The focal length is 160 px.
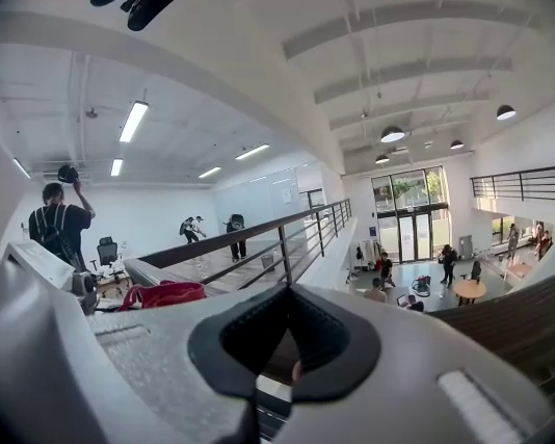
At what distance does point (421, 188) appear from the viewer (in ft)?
17.083

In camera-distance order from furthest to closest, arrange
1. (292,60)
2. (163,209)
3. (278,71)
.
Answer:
(163,209) → (292,60) → (278,71)

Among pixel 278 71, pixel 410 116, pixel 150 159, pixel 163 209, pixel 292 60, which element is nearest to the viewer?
pixel 278 71

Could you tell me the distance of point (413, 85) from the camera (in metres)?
2.165

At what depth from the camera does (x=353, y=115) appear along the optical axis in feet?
12.293

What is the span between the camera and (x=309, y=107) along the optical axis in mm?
2703

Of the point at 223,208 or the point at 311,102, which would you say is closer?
the point at 311,102

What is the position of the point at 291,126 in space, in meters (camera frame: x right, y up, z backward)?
(0.171, 1.247, -1.818)

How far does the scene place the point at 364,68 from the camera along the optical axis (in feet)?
6.621

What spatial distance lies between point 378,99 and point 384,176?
387.2 centimetres

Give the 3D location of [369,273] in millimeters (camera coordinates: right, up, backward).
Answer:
(4075, -2415, -6266)

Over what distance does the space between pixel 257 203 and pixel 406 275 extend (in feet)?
22.076

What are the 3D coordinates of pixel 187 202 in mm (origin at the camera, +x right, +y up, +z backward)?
(-3706, 754, -5983)

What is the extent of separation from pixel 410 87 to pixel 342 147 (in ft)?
11.508

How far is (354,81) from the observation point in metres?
2.443

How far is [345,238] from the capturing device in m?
3.766

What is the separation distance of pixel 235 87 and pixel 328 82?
2.941m

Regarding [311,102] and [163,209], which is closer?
[311,102]

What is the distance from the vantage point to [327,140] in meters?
3.860

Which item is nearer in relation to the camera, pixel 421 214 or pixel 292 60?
pixel 292 60

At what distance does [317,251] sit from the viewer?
8.591ft

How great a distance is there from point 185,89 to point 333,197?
4.720 metres

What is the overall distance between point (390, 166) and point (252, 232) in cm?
693.5
